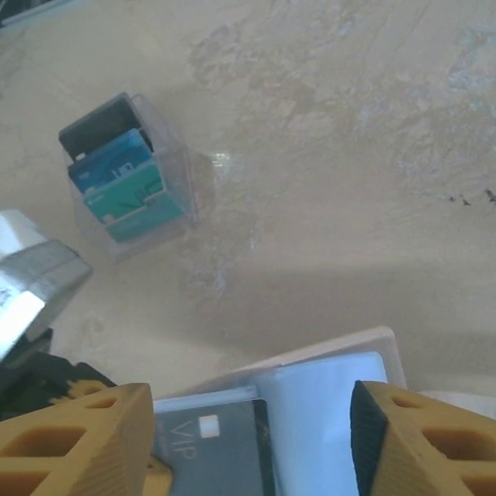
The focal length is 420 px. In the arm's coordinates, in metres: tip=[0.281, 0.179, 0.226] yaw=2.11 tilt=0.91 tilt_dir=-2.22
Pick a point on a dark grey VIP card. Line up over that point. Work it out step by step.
Dark grey VIP card: at (215, 446)
Spot straight below the gripper: (396, 404)
Offset right in the image ≈ -0.065 m
Offset up in the image ≈ -0.018 m
Image right, in the arm's axes = (cos(yaw), sin(yaw)) = (cos(2.11), sin(2.11)) = (-0.513, 0.858)
Image up, in the arm's axes = (-sin(yaw), cos(yaw)) = (-0.858, -0.513)
Move = offset right * image right + offset up * image up = -0.065 * (-0.513, 0.858) + (-0.018) * (-0.858, -0.513) = (0.049, -0.047) m
New position = tip + move = (0.281, 0.179) + (0.049, -0.047) = (0.330, 0.132) m
Length of the move = sqrt(0.049^2 + (-0.047)^2) = 0.068 m
Already lined up (within 0.02 m)? 0.068 >= 0.02, so no
